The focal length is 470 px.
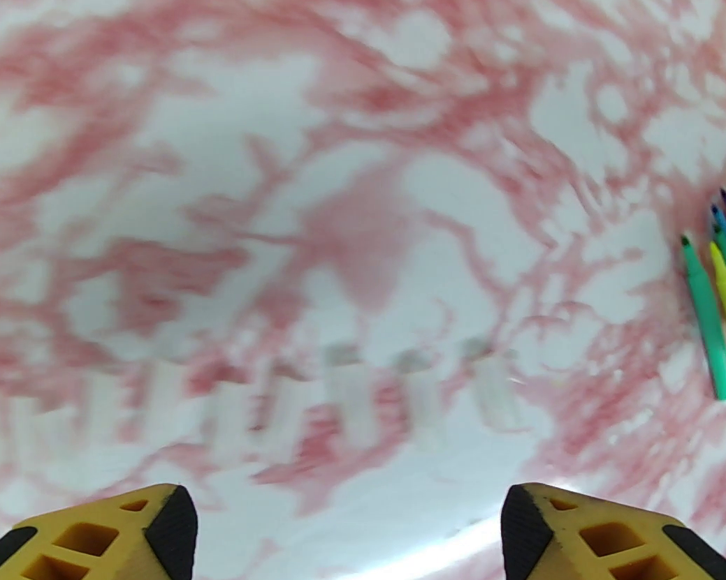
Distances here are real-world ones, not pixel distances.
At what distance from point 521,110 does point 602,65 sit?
91 mm

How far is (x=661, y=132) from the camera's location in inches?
10.32

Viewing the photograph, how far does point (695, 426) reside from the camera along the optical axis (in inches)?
9.54

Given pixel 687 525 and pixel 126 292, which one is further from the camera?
pixel 687 525

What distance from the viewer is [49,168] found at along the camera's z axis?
188 mm

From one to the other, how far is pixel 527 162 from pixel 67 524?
0.810 ft

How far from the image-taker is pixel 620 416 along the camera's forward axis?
0.23 metres

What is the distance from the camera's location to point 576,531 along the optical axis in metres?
0.07

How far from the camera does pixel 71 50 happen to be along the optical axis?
19.5cm

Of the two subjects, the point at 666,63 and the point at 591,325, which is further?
the point at 666,63

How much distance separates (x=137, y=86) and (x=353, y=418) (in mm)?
192

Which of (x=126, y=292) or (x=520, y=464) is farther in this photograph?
(x=520, y=464)

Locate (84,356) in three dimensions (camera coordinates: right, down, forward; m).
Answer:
(-0.123, 0.030, 0.183)

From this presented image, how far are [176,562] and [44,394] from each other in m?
0.15

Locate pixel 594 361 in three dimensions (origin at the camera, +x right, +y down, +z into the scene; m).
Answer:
(0.124, 0.039, 0.229)

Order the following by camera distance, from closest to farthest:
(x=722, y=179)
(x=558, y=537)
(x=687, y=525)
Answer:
(x=558, y=537), (x=687, y=525), (x=722, y=179)

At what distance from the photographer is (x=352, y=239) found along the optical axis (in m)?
0.21

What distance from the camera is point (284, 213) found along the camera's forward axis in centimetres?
20.7

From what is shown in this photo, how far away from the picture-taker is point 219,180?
0.20 m

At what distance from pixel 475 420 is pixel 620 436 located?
9.7 cm

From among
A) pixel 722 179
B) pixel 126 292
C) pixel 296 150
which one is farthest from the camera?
pixel 722 179

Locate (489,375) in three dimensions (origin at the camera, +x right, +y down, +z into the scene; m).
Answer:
(0.060, 0.040, 0.217)

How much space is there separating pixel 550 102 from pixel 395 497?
0.748 ft
